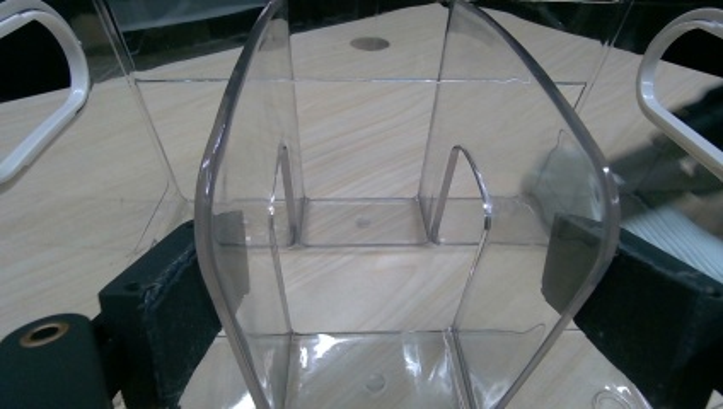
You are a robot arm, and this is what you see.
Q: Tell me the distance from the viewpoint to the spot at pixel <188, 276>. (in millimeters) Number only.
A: 70
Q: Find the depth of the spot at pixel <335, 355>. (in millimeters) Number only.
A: 174
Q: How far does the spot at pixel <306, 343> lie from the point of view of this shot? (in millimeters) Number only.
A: 178
